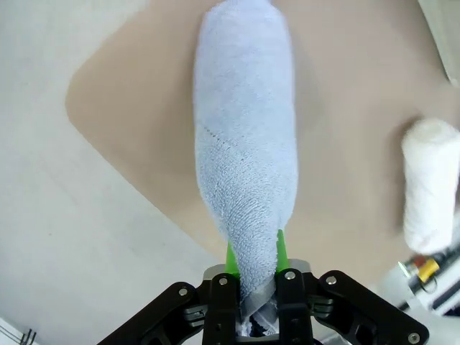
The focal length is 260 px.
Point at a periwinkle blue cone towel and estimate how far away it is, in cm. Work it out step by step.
Location: (243, 83)
Edges: (196, 169), (297, 165)
Apparent size = sqrt((297 - 196)^2 + (169 - 165)^2) = 101 px
Actual size ≈ 6.0 cm
Distance from the camera = focal length * actual size / apparent size = 260 * 6.0 / 101 = 15.4 cm
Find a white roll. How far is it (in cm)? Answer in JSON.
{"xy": [432, 141], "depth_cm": 23.7}
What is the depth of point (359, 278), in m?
0.431
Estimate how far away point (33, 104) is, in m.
0.985
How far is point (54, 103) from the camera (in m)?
1.002
